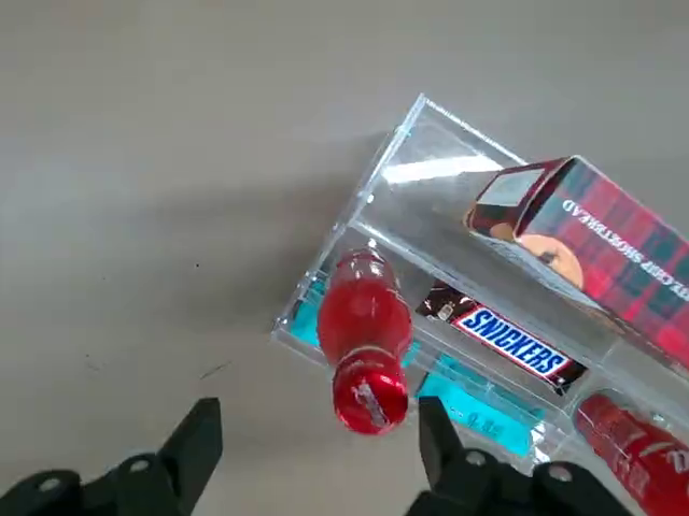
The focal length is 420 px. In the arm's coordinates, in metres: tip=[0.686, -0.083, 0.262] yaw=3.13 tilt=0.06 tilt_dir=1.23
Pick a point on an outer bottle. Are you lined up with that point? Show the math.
Outer bottle: pixel (364, 312)
Going straight down, the gripper lands at: (329, 362)
Gap right in the image ≈ 0.017 m
Gap up in the image ≈ 0.022 m
Image right, in the arm's axes = (cos(yaw), sin(yaw)) = (cos(3.13), sin(3.13)) = (-1.000, 0.012)
Image up, in the arm's axes = (-sin(yaw), cos(yaw)) = (-0.012, -1.000)
Move = gap right * image right + gap up * image up = 0.017 * (-1.000, 0.012) + 0.022 * (-0.012, -1.000) = (-0.017, -0.022) m
Goal = tip + move = (0.686, -0.083) + (-0.017, -0.022) = (0.669, -0.105) m
Length of the move = sqrt((-0.017)^2 + (-0.022)^2) = 0.028 m
Lined up (within 0.02 m)? 0.028 >= 0.02, so no
